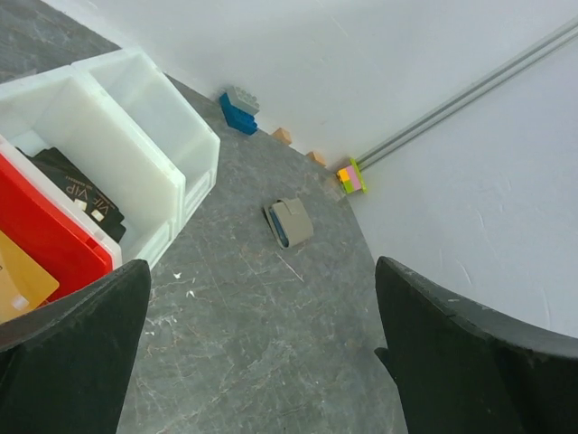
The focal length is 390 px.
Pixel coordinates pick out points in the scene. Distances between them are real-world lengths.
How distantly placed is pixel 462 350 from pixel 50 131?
386 mm

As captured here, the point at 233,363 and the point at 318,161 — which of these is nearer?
the point at 233,363

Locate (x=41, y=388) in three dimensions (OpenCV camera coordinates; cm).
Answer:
(-4.9, 3.4, 7.3)

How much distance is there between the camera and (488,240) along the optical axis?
33.03 inches

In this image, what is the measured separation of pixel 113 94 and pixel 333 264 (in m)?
0.476

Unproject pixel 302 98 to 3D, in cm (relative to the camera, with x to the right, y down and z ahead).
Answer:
(2.5, -24.0, 79.0)

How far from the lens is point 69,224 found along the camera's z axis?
0.837 feet

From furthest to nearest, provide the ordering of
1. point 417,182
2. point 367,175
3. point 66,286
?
point 367,175, point 417,182, point 66,286

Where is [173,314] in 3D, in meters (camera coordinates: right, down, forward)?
(-0.117, 0.098, 0.387)

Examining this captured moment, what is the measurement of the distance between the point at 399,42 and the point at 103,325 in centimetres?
77.5

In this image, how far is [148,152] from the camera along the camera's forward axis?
0.355 m

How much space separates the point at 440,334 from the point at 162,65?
64.6 centimetres

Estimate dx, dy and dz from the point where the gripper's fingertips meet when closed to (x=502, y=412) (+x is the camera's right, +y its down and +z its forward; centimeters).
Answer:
(4.9, 1.6, -7.7)

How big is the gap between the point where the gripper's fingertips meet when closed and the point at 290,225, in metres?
0.487

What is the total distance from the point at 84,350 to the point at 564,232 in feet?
2.893

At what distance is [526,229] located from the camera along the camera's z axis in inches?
31.57

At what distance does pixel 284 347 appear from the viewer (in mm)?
504

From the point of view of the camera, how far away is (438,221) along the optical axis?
0.907m

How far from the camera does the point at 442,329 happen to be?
94 mm

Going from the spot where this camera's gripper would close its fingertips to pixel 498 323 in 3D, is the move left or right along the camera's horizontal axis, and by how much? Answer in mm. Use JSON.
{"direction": "right", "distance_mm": 56}

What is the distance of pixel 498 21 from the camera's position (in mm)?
768

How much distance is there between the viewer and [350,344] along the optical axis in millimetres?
644

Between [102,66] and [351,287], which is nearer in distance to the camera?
[102,66]

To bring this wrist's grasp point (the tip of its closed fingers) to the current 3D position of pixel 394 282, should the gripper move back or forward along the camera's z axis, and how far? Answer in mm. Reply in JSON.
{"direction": "back", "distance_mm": 21}

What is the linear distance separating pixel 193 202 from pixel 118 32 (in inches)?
11.99

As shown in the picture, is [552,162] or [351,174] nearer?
[552,162]

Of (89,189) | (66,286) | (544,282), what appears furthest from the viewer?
(544,282)
